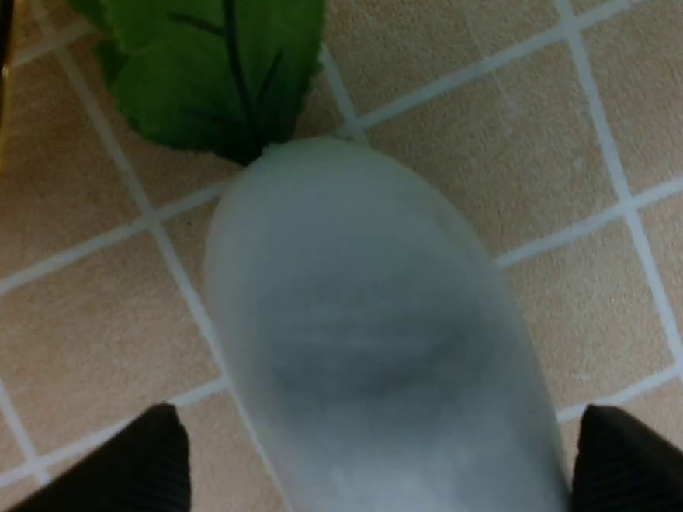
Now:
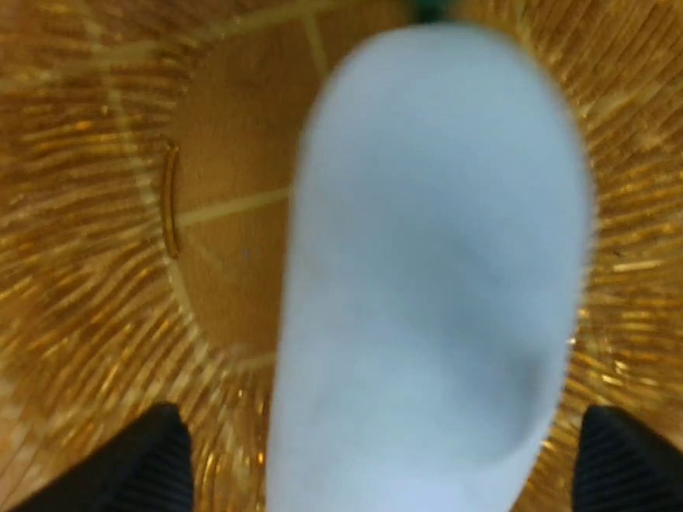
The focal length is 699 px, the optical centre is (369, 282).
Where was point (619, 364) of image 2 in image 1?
out of view
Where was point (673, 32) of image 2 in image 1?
out of view
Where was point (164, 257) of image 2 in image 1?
out of view
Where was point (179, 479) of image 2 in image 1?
on the gripper
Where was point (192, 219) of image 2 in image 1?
out of view
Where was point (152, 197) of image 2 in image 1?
out of view
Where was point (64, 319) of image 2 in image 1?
out of view
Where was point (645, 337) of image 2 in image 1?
out of view
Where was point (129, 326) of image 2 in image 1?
out of view
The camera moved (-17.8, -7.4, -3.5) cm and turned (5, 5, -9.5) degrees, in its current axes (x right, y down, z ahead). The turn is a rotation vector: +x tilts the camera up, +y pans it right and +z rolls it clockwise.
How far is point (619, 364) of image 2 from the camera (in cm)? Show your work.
Match in image 1: out of view, so can't triangulate
Depth ≈ 17.2 cm
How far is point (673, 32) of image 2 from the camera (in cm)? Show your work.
Match in image 1: out of view, so can't triangulate
Depth ≈ 15.9 cm
